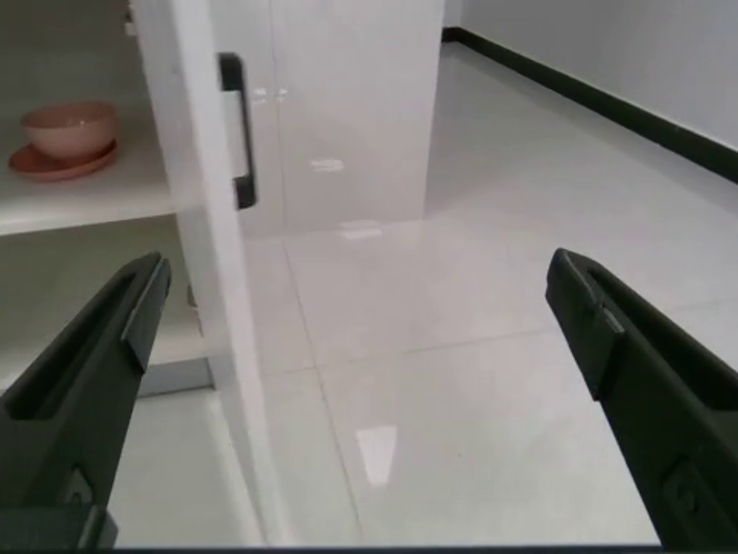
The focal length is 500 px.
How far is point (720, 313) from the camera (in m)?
1.115
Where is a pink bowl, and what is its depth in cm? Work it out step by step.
Pixel: (69, 128)
Edge pixels: (30, 136), (115, 123)
Apparent size = sqrt((115 - 30)**2 + (136 - 123)**2) = 86 px
Real size ~ 12.7 cm
Depth = focal length * real size / apparent size = 500 * 12.7 / 86 = 73.8 cm
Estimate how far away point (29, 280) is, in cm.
101.3
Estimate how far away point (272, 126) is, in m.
1.253
